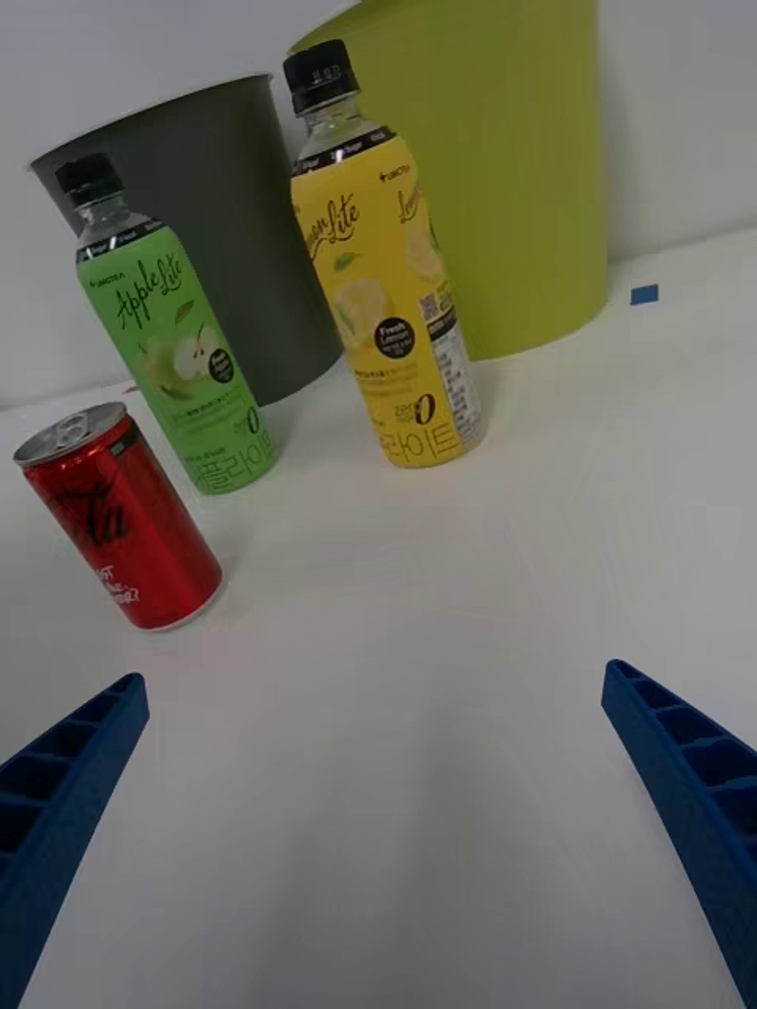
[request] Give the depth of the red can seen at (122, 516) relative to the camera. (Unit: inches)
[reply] I'd say 10.8 inches.
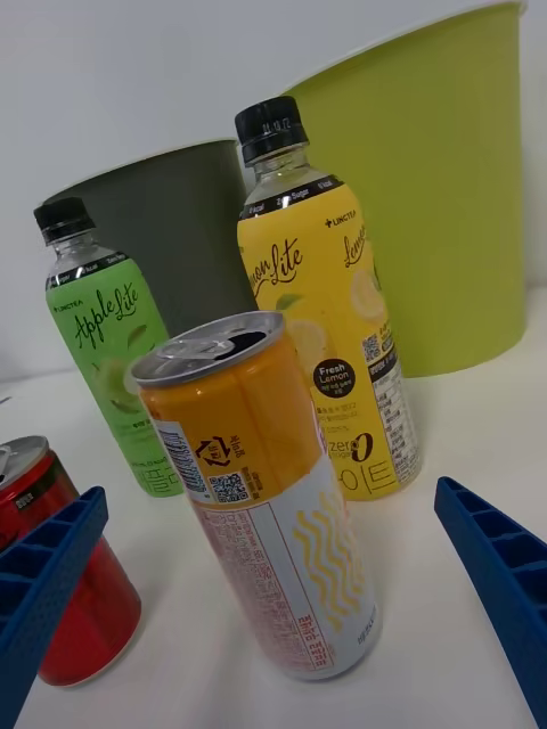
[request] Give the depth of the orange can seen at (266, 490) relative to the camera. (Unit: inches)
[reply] I'd say 5.3 inches.
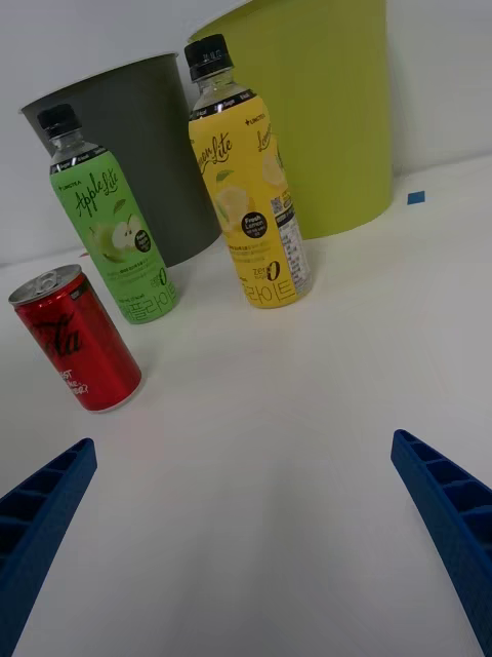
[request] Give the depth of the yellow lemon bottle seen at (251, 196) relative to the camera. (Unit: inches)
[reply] I'd say 12.1 inches.
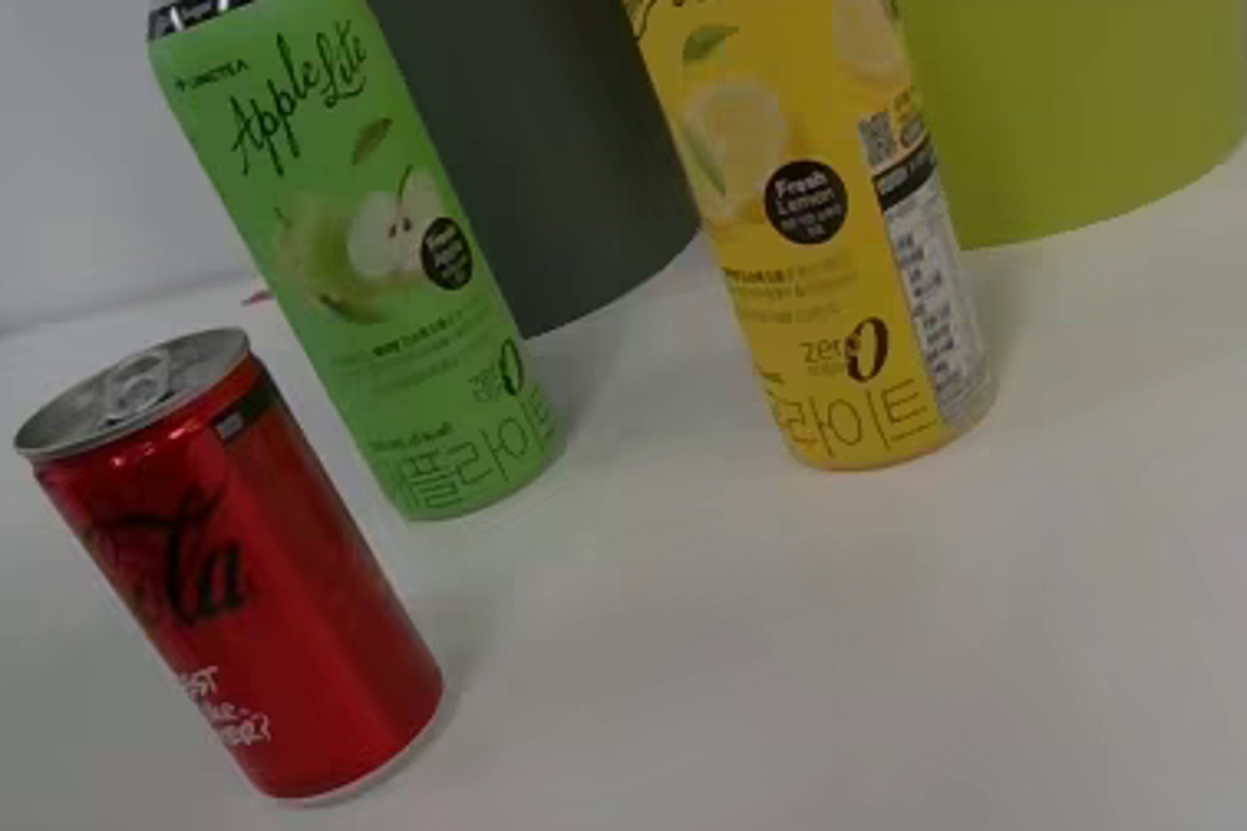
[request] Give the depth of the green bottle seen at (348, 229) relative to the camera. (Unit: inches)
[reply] I'd say 14.6 inches.
